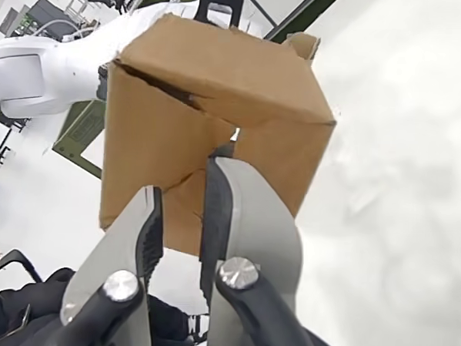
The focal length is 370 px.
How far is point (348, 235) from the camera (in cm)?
36.8
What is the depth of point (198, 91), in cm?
12.9
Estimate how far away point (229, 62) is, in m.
0.147
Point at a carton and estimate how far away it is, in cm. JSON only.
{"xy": [212, 105], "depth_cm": 13.1}
